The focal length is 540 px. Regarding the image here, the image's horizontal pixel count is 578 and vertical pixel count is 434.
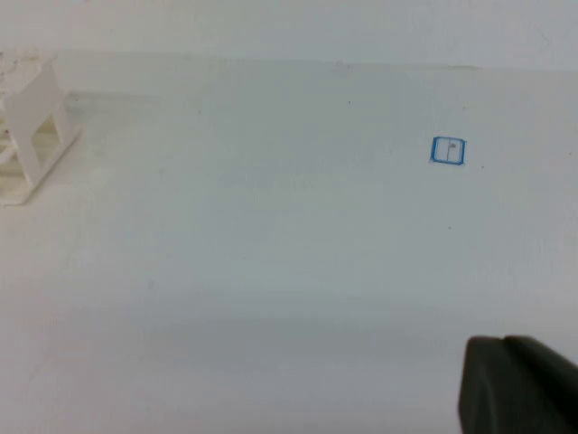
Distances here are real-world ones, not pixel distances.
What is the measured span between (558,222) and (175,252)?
0.881 feet

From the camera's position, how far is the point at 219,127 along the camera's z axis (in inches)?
18.85

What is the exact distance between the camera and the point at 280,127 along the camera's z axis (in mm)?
480

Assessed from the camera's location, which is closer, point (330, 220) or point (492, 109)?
point (330, 220)

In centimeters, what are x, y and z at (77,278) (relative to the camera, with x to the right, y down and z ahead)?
(-12.6, 3.4, 34.0)

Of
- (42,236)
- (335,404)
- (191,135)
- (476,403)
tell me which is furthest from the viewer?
(191,135)

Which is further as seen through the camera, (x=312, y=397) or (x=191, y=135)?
(x=191, y=135)

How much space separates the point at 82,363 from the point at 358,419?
148mm

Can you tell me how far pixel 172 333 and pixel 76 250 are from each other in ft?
0.320

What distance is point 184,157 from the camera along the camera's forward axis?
44.1cm

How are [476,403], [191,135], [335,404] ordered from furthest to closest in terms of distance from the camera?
[191,135] → [335,404] → [476,403]

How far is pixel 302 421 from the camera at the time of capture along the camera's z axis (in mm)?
270

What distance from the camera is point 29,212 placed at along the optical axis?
38.5 cm

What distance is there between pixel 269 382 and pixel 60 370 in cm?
11.0

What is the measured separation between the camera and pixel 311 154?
0.450 meters

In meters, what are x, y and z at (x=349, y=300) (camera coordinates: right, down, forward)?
(0.041, 0.047, 0.329)

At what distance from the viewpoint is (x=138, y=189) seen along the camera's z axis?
0.409m

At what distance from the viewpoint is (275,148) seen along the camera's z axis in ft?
1.491

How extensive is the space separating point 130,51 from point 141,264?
12.75 inches

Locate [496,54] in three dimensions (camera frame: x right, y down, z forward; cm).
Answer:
(22.5, -17.7, 57.7)

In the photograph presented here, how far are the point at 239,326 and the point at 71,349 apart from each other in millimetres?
92

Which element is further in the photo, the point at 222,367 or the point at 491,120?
the point at 491,120

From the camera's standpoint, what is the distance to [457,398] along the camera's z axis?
28.2 centimetres
